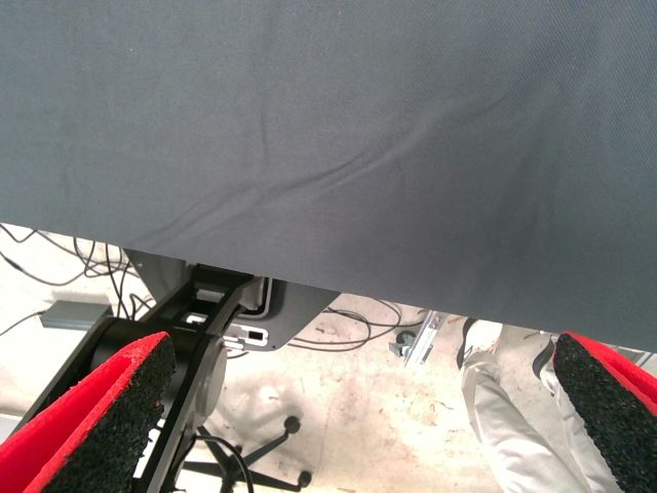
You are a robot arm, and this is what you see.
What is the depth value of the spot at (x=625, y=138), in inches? 7.7 inches
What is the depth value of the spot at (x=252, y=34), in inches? 7.3 inches
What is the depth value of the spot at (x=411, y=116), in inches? 7.8 inches
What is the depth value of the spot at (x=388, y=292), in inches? 9.9 inches
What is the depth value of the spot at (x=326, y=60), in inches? 7.5 inches
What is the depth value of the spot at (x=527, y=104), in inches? 7.5 inches
